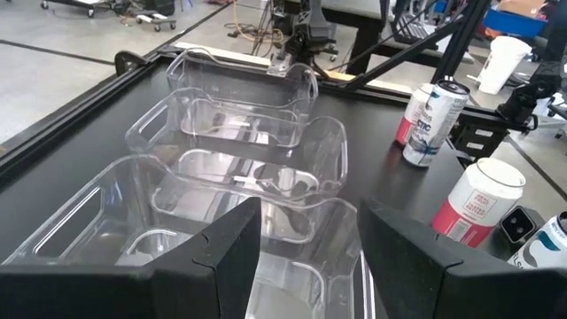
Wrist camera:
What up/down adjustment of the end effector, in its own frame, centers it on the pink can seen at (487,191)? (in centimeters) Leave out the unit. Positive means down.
9.2
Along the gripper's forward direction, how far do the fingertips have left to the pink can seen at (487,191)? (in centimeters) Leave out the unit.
20.8
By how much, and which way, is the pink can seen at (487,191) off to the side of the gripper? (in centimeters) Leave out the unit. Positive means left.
-22.7
